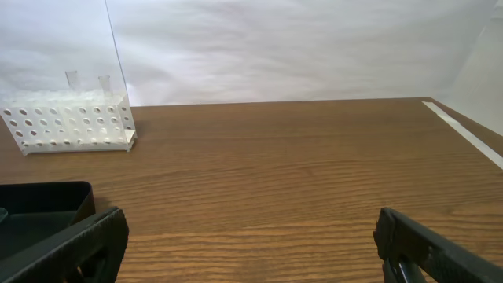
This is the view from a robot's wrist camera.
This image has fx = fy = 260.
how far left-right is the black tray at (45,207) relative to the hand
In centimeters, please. Left 26 cm
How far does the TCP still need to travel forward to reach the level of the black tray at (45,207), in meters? Around 0.13 m
